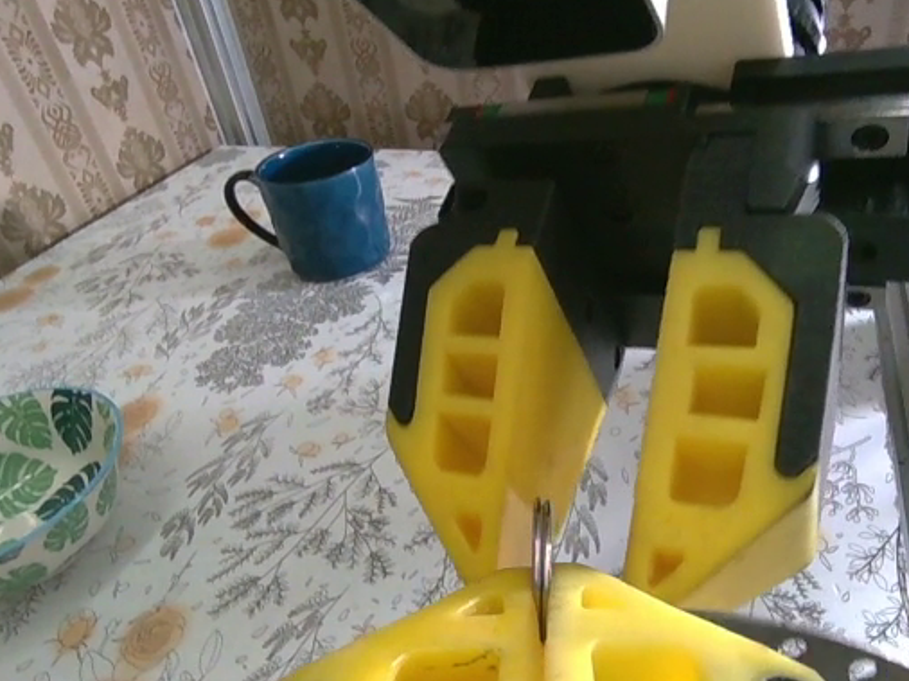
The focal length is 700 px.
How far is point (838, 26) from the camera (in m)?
0.618
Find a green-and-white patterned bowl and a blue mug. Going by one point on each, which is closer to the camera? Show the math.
Green-and-white patterned bowl: at (33, 453), depth ≈ 37.3 cm
Blue mug: at (320, 189), depth ≈ 49.3 cm
Depths: 37.3 < 49.3
Closer to the camera: green-and-white patterned bowl
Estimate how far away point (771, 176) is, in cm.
11.2
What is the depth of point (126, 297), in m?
0.559
